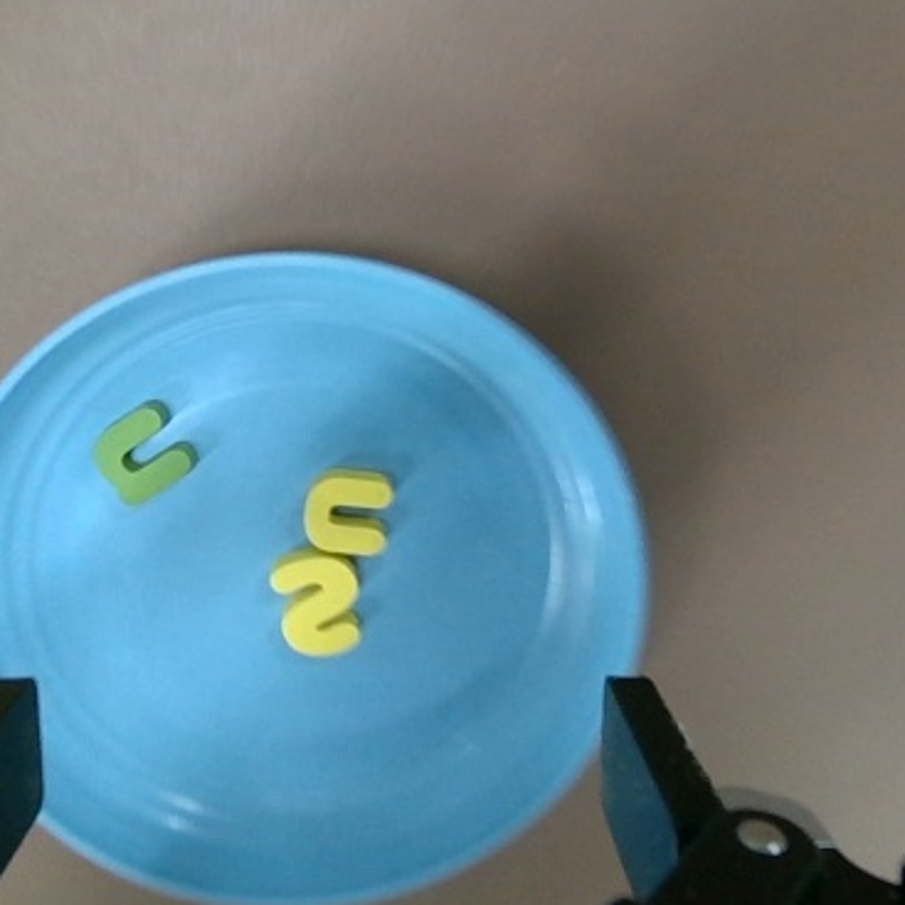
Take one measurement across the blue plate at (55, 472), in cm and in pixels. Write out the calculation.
True size ≈ 19.6 cm
Opposite edges: (84, 312), (494, 846)
Size in the image = √((494 − 84)² + (846 − 312)²) = 673 px
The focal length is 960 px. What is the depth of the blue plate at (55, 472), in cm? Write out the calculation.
Distance = focal length × true size / size in the image = 960 × 19.6 / 673 = 28.0 cm
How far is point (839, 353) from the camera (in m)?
0.285
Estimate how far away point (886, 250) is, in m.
0.280
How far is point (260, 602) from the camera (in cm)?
28.1
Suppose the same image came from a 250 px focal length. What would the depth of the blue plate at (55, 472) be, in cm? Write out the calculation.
Distance = focal length × true size / size in the image = 250 × 19.6 / 673 = 7.3 cm
